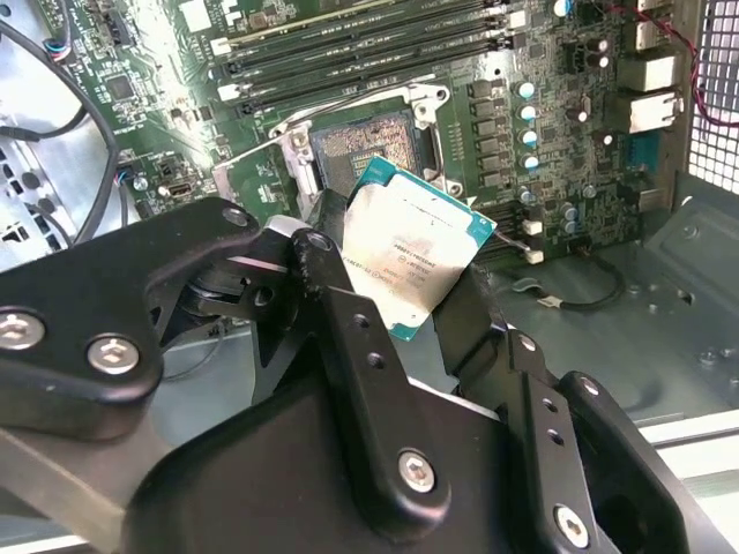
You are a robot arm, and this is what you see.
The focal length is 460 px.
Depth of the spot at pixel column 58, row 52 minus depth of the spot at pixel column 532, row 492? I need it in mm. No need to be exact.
~148 millimeters.
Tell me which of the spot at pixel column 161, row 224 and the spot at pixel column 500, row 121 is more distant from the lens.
The spot at pixel column 500, row 121.
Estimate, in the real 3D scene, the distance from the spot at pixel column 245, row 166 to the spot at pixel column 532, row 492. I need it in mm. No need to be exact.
~242 millimeters.
